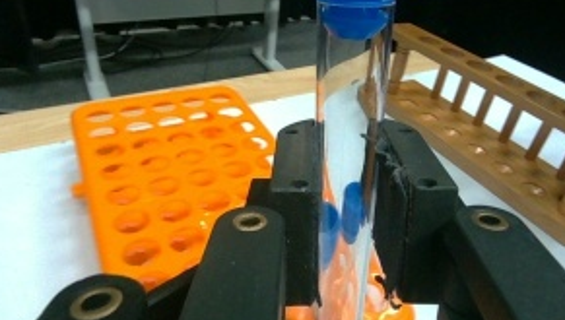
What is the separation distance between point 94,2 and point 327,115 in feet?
5.588

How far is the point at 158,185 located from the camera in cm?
25.4

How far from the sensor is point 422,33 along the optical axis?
402 mm

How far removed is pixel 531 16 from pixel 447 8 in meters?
0.304

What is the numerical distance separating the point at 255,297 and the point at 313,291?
32 millimetres

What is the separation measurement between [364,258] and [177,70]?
1867 millimetres

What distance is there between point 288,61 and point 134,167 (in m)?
1.876

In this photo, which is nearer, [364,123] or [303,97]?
[364,123]

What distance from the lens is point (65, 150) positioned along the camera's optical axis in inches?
13.65

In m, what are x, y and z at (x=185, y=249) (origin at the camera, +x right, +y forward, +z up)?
(-0.050, 0.225, -0.046)

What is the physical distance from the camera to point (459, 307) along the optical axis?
0.073 m

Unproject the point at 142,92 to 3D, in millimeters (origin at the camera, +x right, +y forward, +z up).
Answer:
(-548, 1682, 269)

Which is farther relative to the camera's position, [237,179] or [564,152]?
[564,152]

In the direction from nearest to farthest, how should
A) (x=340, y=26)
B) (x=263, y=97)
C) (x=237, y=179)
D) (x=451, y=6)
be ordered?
(x=340, y=26) < (x=237, y=179) < (x=263, y=97) < (x=451, y=6)

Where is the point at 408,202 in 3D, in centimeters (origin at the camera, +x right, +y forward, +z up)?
(2.3, 7.5, -0.8)

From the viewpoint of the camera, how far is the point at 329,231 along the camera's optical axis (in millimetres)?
90

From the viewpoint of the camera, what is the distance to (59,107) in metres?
0.434

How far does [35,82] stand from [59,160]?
1590 millimetres

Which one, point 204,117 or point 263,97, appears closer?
point 204,117

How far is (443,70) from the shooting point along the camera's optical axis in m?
0.427

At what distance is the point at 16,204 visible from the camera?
0.296 m

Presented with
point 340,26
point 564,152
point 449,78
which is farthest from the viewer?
point 449,78

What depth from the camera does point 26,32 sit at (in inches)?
55.54
